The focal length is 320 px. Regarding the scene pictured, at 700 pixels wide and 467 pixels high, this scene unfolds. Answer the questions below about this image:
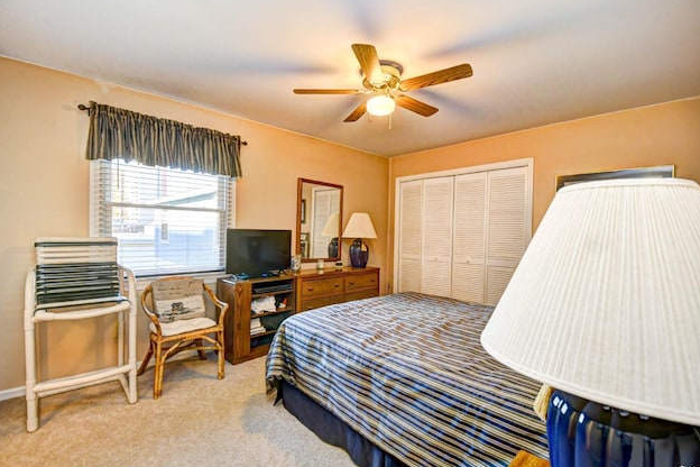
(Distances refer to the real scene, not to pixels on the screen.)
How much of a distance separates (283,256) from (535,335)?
11.0 feet

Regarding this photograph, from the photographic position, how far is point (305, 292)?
3.64 meters

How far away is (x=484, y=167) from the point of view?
162 inches

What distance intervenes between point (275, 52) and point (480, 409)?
245 centimetres

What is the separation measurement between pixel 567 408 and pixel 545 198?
359 centimetres

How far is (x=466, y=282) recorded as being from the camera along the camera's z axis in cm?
426

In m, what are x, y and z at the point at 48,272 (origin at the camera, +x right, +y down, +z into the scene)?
(-2.16, 0.28, 2.26)

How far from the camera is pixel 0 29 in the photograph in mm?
2030

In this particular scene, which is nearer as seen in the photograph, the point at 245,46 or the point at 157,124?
the point at 245,46

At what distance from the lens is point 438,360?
1689mm

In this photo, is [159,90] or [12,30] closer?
[12,30]

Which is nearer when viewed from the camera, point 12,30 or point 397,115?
point 12,30

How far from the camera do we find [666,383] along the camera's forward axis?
418 millimetres

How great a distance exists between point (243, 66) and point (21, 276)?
7.68 ft

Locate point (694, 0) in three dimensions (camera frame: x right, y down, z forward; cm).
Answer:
(180, -122, 166)

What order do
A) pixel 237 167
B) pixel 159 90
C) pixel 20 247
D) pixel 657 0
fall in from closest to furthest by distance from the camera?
1. pixel 657 0
2. pixel 20 247
3. pixel 159 90
4. pixel 237 167

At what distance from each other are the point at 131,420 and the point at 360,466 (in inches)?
63.0

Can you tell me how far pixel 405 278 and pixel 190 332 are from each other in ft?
10.7

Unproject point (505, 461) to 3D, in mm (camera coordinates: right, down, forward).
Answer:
(590, 868, 1205)

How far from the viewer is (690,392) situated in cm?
41

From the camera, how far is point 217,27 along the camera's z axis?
197cm

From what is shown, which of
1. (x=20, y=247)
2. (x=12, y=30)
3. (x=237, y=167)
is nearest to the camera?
(x=12, y=30)

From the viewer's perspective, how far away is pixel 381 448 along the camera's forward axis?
5.32ft
